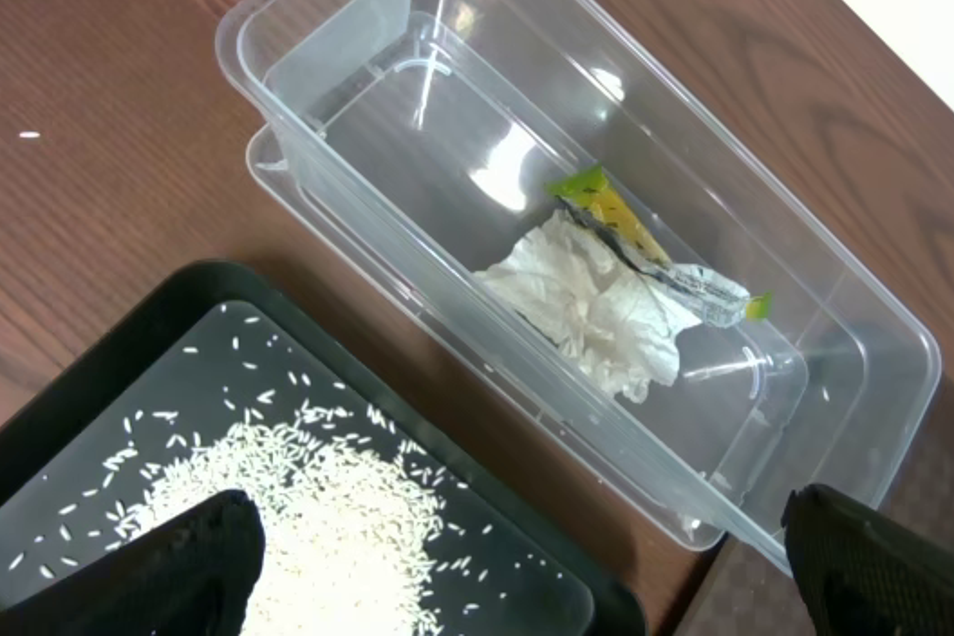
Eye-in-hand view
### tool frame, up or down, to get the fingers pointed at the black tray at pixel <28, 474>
down

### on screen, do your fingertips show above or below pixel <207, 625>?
above

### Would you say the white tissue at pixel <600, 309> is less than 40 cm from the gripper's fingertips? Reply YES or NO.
YES

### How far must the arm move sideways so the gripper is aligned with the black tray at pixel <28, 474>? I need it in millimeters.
left by 211 mm

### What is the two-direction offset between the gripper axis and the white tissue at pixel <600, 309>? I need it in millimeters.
right by 41 mm, down by 57 mm

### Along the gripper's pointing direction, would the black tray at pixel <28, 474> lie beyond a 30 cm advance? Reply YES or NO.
NO

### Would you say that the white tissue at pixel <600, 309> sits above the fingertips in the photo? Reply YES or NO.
YES

